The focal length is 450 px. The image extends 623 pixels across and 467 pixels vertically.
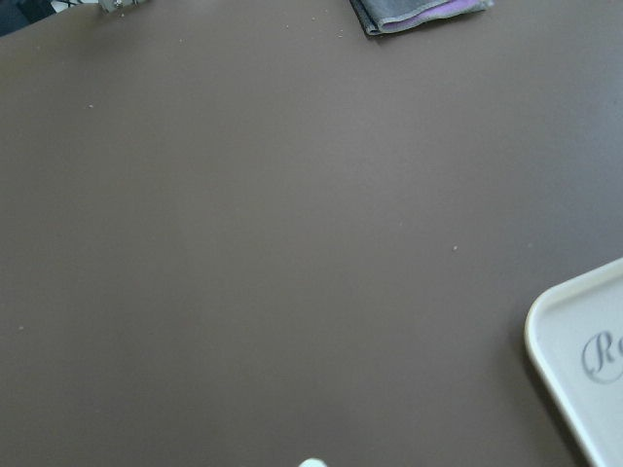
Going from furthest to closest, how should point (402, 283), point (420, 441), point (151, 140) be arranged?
point (151, 140), point (402, 283), point (420, 441)

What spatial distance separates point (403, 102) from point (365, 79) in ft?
0.146

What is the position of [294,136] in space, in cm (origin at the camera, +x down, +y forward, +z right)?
(-8.3, 39.2, -1.6)

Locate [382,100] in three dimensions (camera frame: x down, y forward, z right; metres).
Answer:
(-0.116, 0.398, 0.061)

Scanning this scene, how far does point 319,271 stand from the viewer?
1.093 ft

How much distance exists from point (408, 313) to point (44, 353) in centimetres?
26.7

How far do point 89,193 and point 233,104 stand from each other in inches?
5.89

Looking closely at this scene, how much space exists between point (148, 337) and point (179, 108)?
8.48 inches

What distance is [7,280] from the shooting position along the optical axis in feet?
1.190

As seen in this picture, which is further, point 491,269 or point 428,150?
point 428,150

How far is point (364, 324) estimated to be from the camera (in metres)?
0.312

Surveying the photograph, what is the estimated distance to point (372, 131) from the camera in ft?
1.260

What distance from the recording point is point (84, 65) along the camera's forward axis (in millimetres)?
467

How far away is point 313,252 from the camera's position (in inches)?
13.40

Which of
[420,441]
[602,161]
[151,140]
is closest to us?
[420,441]

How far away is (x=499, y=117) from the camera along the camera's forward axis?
375mm

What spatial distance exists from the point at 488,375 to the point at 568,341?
2.20 inches

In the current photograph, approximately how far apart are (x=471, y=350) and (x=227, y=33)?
380 mm

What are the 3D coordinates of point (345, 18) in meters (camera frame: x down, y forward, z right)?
(-0.214, 0.451, 0.032)

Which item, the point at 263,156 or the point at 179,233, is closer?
the point at 179,233

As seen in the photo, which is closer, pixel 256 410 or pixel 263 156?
pixel 256 410

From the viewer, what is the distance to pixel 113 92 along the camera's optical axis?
443 mm

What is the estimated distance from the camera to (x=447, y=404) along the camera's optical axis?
0.928 ft
